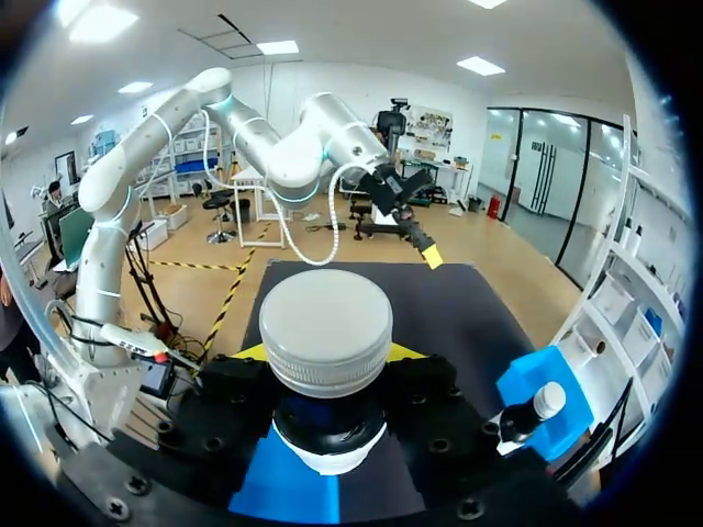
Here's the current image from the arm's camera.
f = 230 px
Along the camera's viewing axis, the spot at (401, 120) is 205 cm out.
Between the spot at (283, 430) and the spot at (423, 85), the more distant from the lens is the spot at (423, 85).
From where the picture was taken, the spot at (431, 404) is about 6 cm away.
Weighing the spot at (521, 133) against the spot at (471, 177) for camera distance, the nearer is the spot at (521, 133).
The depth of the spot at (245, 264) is 191 cm.
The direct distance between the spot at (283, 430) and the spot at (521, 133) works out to 472 cm.
